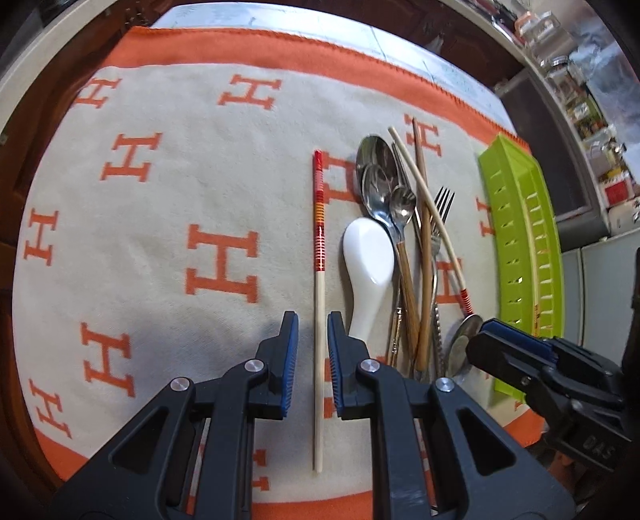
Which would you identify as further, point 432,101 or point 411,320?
point 432,101

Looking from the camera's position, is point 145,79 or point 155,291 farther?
point 145,79

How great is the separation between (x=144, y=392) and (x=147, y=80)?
0.831 ft

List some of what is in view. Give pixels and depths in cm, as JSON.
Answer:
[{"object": "lone striped chopstick", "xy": [319, 256], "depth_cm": 15.3}]

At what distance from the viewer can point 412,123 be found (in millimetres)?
207

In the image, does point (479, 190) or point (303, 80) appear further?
point (479, 190)

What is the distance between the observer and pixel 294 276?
0.148 m

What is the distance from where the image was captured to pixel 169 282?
12.8 cm

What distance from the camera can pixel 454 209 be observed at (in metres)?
0.197

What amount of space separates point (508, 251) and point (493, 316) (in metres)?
0.067

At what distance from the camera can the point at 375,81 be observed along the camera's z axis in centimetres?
20.9

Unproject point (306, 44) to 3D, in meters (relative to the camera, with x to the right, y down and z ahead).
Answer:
(-0.008, -0.228, 0.200)

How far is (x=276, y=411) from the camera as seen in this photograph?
2.48 inches

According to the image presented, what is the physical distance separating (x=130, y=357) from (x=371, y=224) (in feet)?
0.592

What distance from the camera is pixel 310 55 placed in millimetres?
196

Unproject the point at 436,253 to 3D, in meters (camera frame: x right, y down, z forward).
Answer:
(0.097, 0.001, 0.178)

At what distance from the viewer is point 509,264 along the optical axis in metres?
0.189

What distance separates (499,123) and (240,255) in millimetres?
458
